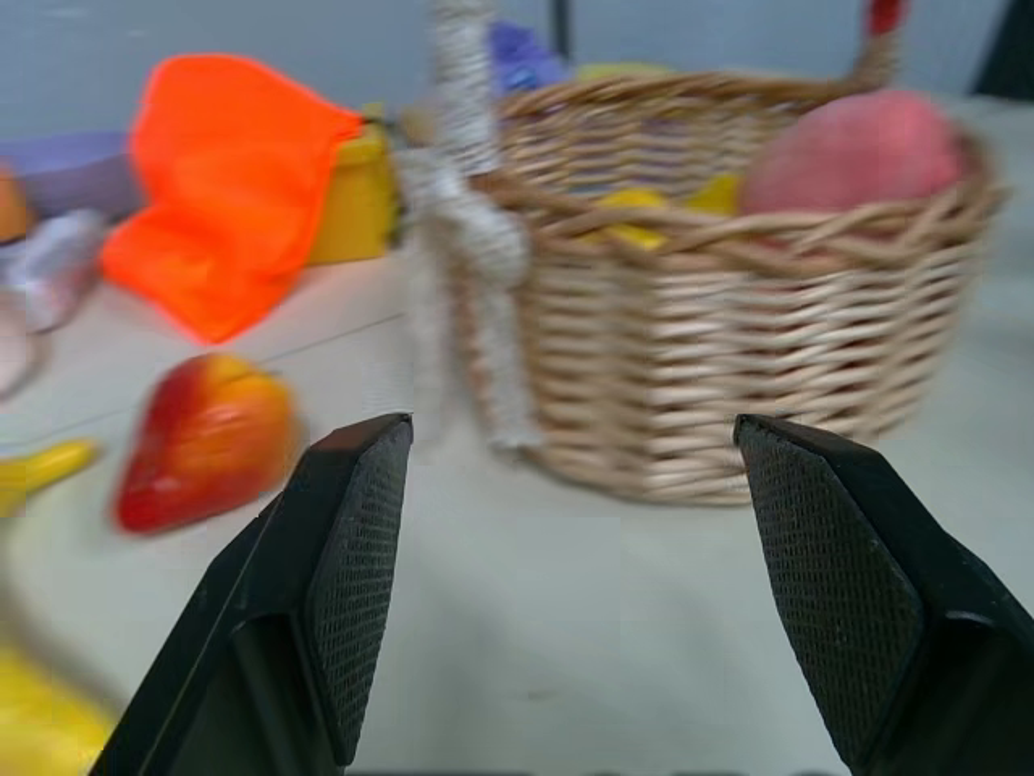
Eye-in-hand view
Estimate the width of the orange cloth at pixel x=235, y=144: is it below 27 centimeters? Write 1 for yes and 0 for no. 1
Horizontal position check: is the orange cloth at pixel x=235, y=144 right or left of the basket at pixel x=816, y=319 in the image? left
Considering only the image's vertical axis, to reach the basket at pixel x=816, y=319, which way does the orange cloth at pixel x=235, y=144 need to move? down
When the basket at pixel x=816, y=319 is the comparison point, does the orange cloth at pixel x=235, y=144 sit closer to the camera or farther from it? farther
